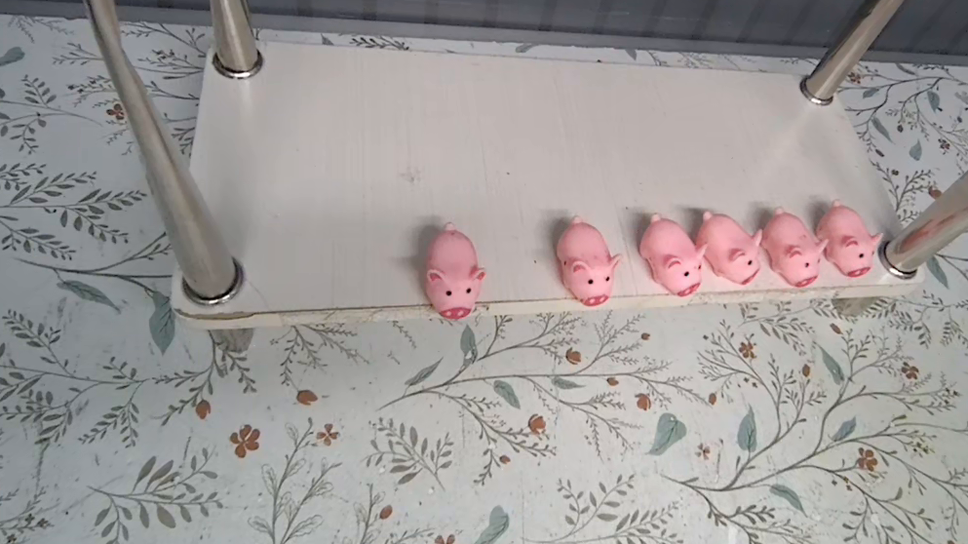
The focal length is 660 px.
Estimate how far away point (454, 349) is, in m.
0.441
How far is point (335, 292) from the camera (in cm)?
37.1
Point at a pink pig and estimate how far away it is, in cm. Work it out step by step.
Pixel: (454, 279)
Opposite edges: (438, 312), (467, 237)
Span in pixels = sqrt((467 - 438)**2 + (312 - 237)**2) = 80 px
Actual span ~ 4.3 cm
Depth = focal length * actual span / span in pixels = 660 * 4.3 / 80 = 35.5 cm
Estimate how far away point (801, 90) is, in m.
0.565
